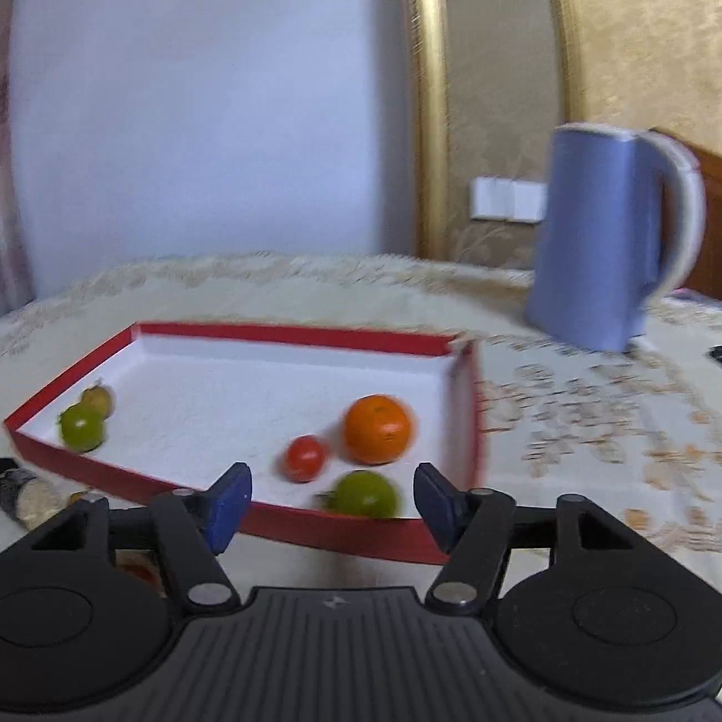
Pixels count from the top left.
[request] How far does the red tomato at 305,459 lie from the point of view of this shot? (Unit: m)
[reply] About 0.235 metres from the camera.
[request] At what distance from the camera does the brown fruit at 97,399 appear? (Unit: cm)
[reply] It's 28.8 centimetres away.
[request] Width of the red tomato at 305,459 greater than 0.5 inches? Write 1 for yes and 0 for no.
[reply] 1
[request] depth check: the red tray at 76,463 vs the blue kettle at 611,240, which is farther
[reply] The blue kettle is the farther one.
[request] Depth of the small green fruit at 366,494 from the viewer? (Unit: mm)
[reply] 193 millimetres.
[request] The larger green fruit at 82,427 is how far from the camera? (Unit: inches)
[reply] 9.9 inches, roughly.
